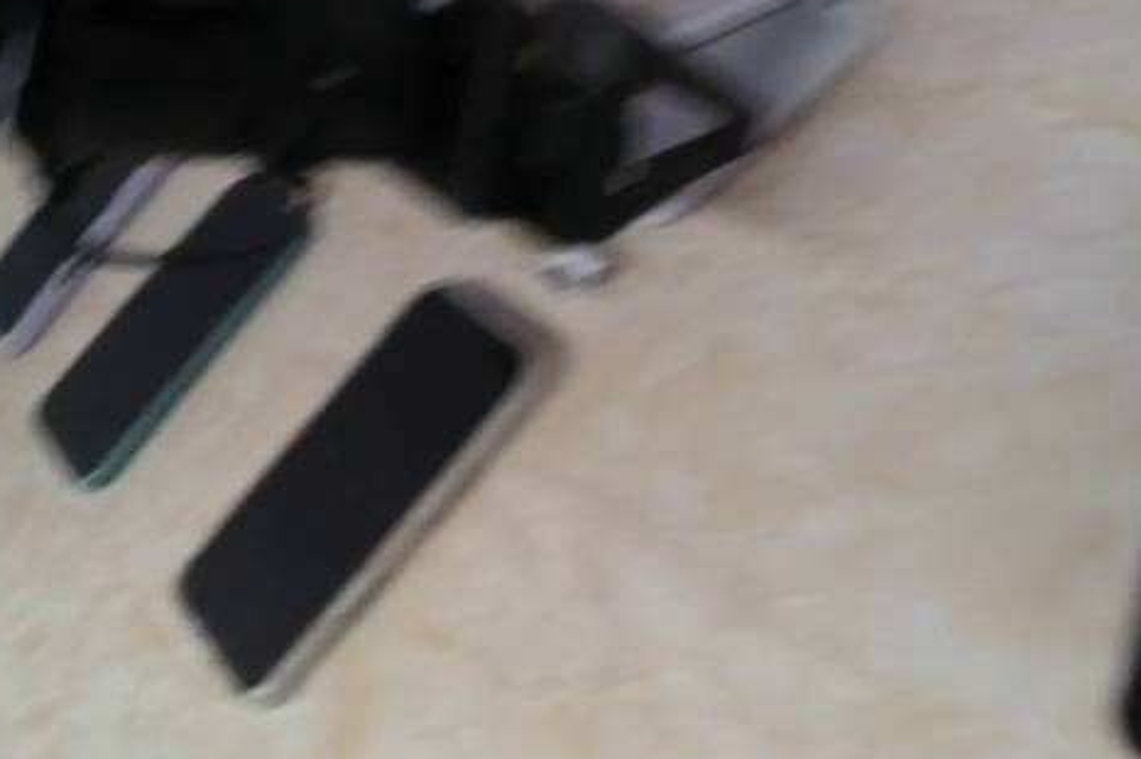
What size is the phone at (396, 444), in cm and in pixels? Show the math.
Physical span: about 15.5 cm
Edge pixels: (218, 652), (513, 309)
Apparent span = sqrt((513 - 218)^2 + (652 - 309)^2) = 452 px
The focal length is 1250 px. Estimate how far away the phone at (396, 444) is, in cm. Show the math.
Distance from the camera = focal length * physical span / apparent span = 1250 * 15.5 / 452 = 42.9 cm
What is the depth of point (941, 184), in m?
0.38
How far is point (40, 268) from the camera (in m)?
0.60
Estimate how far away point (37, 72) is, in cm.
29.6
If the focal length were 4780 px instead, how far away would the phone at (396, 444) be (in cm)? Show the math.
Distance from the camera = focal length * physical span / apparent span = 4780 * 15.5 / 452 = 163.9 cm
